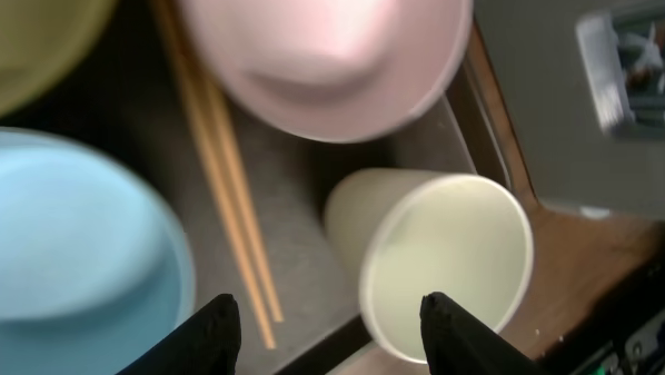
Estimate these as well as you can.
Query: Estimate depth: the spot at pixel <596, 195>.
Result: Close to 8.3 inches.
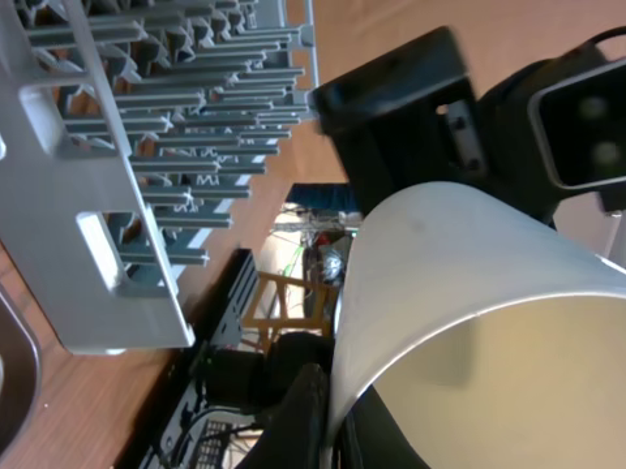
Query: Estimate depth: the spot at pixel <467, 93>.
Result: Close to 7.1 inches.
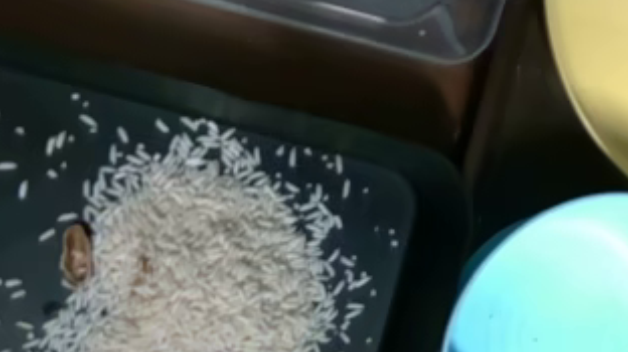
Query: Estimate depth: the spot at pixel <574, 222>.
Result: Close to 9.9 inches.
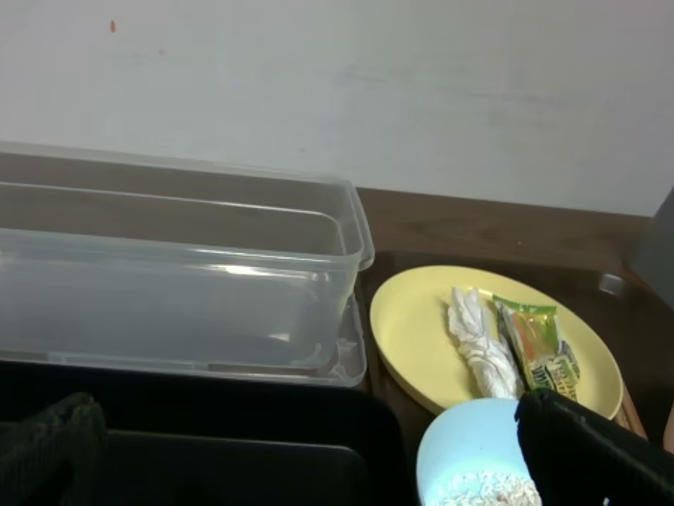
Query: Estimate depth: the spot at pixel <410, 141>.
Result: Close to 23.3 inches.
